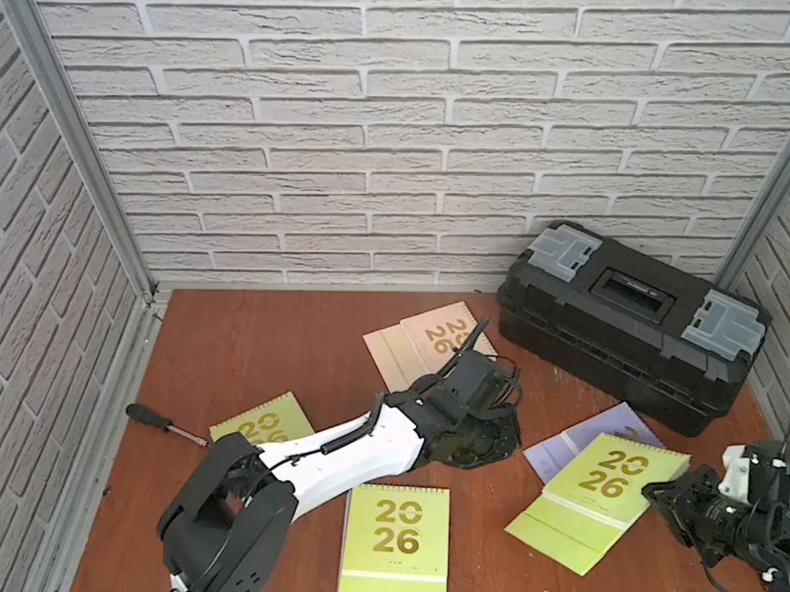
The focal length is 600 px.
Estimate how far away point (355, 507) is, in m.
0.905
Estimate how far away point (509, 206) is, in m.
1.133
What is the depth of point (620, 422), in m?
1.029
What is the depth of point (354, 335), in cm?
116.2
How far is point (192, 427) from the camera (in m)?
1.021
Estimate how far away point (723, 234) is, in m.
1.179
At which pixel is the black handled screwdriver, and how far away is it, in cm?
(141, 412), 103.0 cm
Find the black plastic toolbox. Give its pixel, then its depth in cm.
(669, 344), 92.8 cm
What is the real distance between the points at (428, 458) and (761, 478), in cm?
32.6
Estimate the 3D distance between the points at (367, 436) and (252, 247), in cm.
72.6
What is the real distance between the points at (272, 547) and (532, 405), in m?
0.668
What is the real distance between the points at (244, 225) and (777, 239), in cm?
99.3
